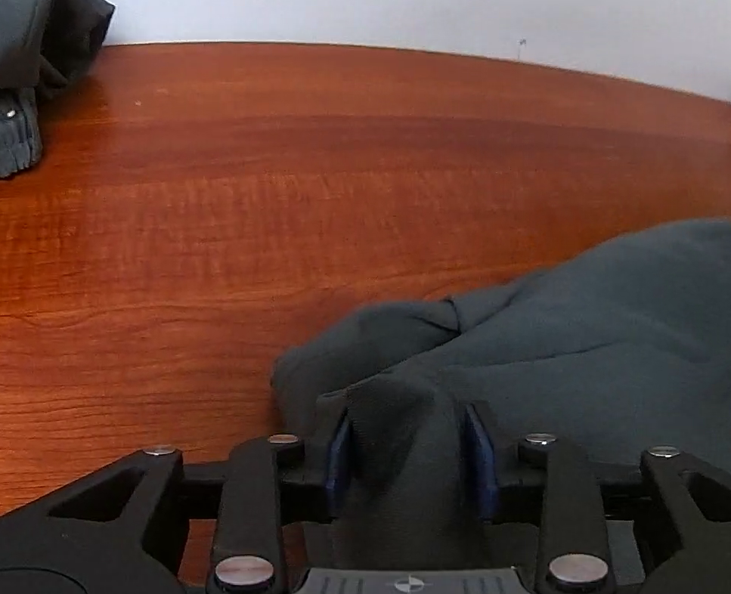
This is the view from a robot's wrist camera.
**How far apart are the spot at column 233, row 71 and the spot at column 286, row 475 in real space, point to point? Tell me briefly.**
The distance is about 14.4 in.

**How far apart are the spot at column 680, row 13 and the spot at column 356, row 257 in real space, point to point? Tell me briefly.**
The distance is about 19.5 in.

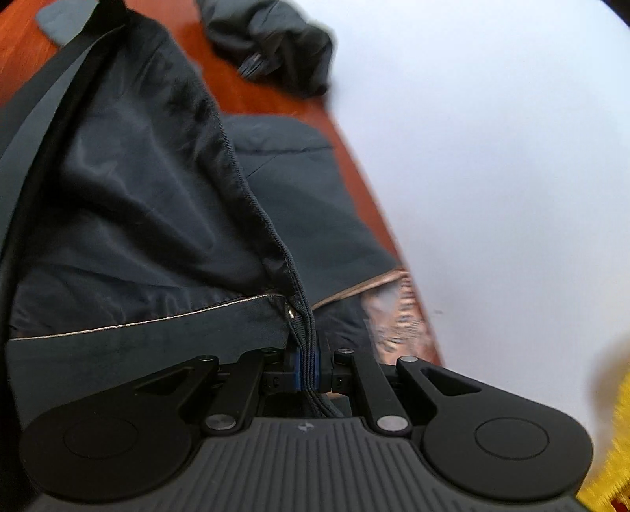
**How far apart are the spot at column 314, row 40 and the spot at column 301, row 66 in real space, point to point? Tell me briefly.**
The distance is about 2.1 in.

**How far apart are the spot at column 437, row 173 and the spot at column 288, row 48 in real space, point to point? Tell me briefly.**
The distance is about 10.8 in.

